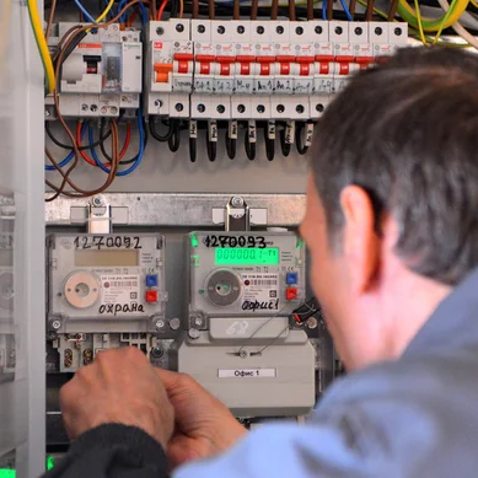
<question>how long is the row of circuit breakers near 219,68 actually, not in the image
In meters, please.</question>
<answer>Best guess, 0.31 metres.</answer>
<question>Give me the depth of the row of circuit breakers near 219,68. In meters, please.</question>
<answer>Around 1.36 metres.</answer>
